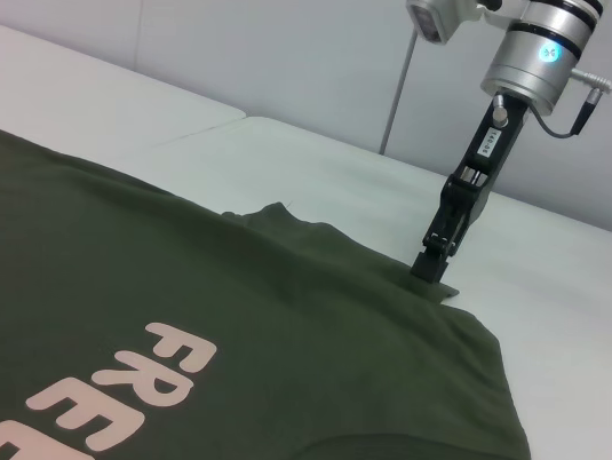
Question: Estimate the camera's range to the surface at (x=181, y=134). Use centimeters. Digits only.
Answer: 76.9

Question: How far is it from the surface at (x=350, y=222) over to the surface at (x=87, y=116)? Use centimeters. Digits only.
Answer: 31.8

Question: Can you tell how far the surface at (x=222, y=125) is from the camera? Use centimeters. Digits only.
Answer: 83.5

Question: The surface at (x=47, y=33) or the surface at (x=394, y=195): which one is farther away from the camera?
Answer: surface at (x=47, y=33)

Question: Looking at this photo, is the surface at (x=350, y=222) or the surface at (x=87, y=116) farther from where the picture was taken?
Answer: surface at (x=87, y=116)

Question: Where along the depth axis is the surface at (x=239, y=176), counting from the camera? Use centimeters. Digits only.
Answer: 68.9

